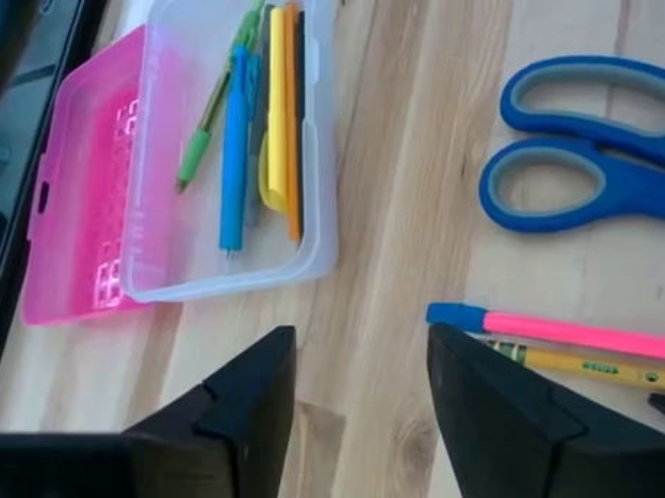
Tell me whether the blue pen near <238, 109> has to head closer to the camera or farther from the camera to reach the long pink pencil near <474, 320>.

Closer

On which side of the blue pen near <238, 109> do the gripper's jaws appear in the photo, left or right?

Right

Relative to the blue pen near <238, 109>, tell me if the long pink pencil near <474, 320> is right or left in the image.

Right

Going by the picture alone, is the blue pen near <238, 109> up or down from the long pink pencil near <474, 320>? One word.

Up

